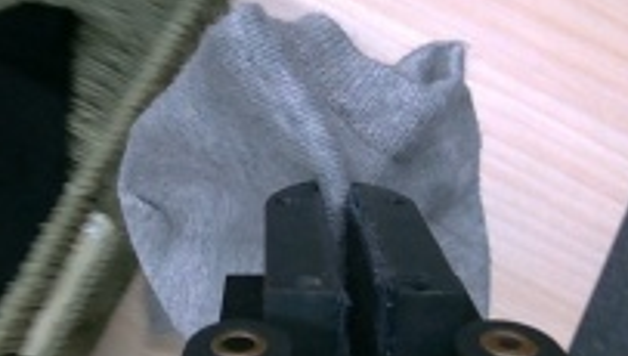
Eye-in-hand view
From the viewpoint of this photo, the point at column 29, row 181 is 290 mm away.
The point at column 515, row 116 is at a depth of 336 mm.
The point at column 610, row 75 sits 344 mm from the camera.
